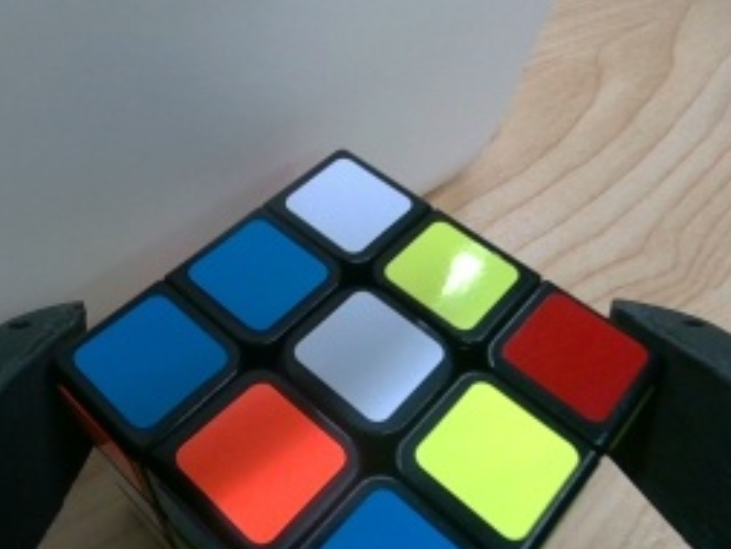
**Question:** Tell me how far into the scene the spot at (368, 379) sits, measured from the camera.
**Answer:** 7.5 cm

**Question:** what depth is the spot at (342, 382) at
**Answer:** 7.5 cm

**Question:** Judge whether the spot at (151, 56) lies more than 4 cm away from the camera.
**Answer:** yes

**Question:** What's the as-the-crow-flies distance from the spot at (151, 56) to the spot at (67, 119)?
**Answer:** 1.3 cm

